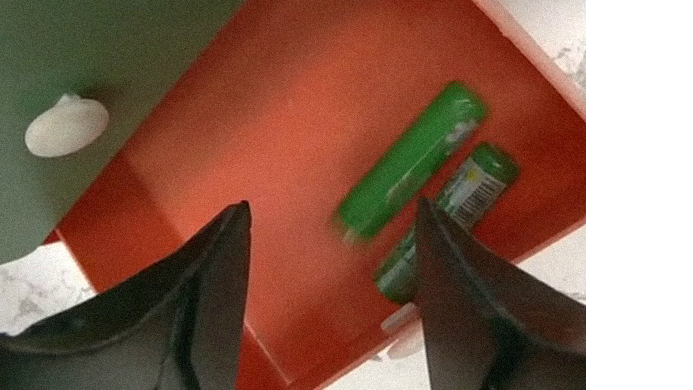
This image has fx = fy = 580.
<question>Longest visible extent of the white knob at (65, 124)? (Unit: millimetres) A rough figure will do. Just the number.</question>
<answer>22</answer>
